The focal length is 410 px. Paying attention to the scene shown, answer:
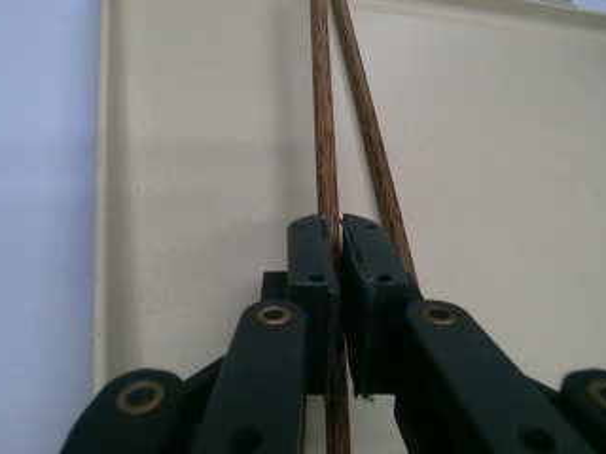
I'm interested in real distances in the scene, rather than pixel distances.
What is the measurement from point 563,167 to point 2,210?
0.723 feet

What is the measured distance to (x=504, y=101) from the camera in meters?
0.21

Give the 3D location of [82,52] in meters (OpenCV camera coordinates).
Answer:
(-0.082, -0.065, 0.149)

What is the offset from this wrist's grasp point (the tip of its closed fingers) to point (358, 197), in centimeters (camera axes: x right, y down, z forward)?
(1.4, -1.8, 3.3)

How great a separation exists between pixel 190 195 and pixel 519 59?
0.710ft

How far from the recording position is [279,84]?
16.8cm

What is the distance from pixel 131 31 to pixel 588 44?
0.29 m

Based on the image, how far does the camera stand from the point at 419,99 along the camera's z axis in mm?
190

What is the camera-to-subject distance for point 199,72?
0.521 ft

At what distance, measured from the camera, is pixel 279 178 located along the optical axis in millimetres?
141

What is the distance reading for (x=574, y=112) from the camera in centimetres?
22.5

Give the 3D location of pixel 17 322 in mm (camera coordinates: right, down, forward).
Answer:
(-68, 23, 95)

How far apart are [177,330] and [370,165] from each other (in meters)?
0.09

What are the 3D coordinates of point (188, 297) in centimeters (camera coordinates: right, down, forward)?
(-3.1, 1.9, 11.0)

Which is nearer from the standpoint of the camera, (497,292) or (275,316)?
(275,316)

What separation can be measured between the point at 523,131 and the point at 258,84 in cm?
12.9

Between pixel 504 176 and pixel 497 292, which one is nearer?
pixel 497 292

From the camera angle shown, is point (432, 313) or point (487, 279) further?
point (487, 279)

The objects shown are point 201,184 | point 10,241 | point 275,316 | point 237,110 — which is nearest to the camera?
point 275,316

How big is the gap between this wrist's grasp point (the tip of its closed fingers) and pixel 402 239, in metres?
0.04

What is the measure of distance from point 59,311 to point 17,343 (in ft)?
0.04

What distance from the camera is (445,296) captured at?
134 millimetres

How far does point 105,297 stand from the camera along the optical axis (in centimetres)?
9.3

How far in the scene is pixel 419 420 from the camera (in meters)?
0.07

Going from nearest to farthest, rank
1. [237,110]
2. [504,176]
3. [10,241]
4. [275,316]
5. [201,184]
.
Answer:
[275,316] → [10,241] → [201,184] → [237,110] → [504,176]

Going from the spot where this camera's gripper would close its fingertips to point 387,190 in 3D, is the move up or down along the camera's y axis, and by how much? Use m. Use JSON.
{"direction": "up", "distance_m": 0.021}

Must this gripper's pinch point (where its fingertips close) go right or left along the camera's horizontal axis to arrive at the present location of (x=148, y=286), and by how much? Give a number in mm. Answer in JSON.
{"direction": "left", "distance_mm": 47}
